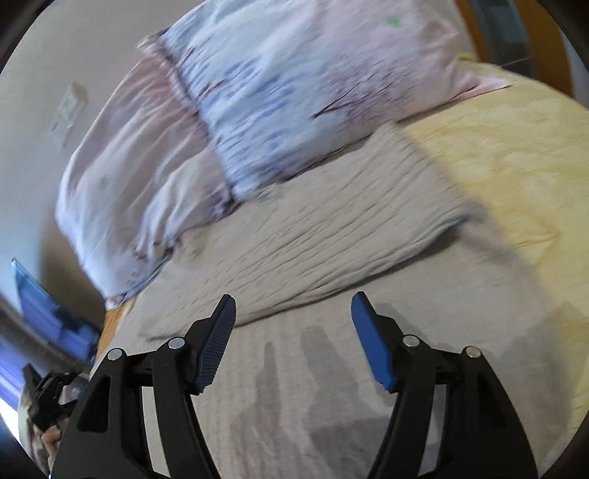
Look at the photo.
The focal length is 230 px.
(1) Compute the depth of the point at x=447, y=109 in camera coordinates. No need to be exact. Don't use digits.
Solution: Twenty-one centimetres.
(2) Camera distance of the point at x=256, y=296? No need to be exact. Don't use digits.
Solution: Twenty centimetres.
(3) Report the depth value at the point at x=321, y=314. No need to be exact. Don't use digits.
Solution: Sixteen centimetres.
